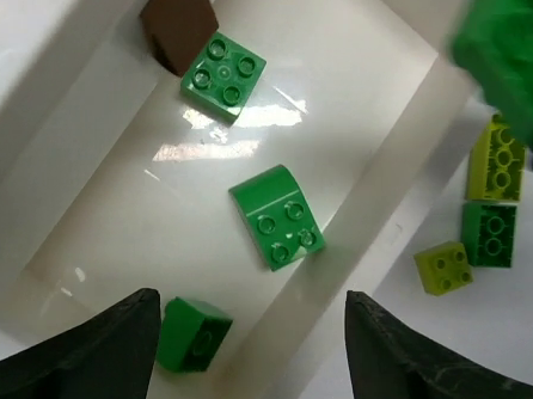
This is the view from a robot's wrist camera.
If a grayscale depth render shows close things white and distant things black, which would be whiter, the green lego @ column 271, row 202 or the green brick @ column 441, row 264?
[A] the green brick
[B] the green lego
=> B
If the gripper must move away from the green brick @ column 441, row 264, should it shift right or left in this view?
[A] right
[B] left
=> B
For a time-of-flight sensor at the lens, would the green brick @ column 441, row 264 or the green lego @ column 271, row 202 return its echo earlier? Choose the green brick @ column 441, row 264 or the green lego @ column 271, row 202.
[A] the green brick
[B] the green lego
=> B
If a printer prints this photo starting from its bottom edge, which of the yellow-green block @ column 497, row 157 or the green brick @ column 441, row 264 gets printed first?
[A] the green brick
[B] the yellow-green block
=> A
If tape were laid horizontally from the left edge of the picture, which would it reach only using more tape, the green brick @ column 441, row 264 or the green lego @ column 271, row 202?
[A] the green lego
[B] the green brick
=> B
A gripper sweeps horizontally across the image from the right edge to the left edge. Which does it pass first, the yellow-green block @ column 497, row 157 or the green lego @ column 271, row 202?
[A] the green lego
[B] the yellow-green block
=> B
